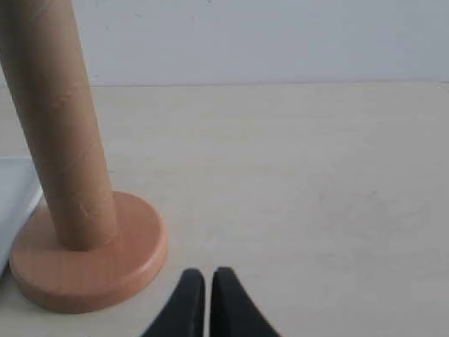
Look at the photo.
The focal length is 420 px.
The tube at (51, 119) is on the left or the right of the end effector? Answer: Left.
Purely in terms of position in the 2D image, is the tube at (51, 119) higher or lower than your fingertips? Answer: Higher.
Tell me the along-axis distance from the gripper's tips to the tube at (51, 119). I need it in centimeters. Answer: ~16.7 centimeters.
